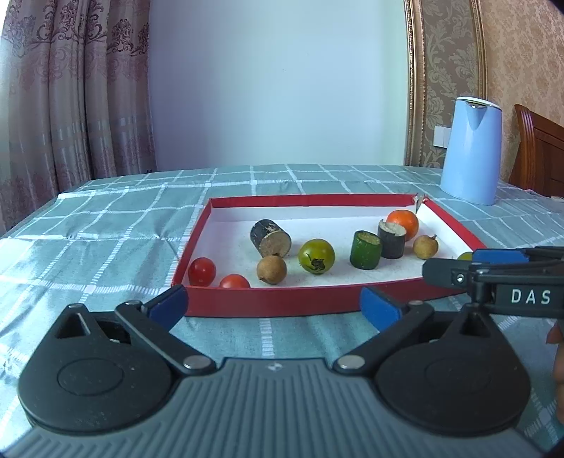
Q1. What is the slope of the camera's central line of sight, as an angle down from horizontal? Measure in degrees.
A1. 27

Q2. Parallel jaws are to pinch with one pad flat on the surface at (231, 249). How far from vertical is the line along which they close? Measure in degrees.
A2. 0

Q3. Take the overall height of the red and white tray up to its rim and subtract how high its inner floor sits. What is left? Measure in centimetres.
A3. 3.1

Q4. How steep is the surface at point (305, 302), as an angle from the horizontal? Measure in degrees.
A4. 84

